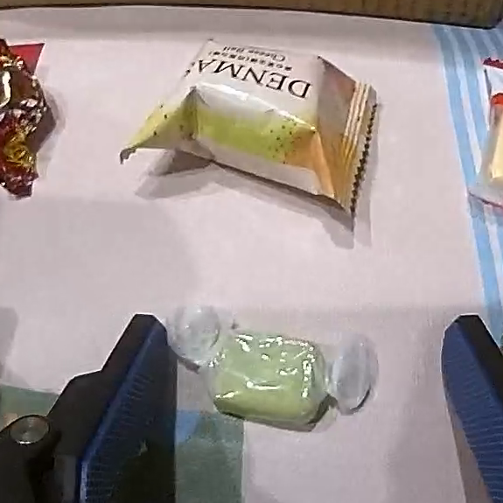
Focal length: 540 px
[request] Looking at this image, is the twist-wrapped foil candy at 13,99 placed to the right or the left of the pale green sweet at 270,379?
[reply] left
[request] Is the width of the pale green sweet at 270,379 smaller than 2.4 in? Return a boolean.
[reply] True
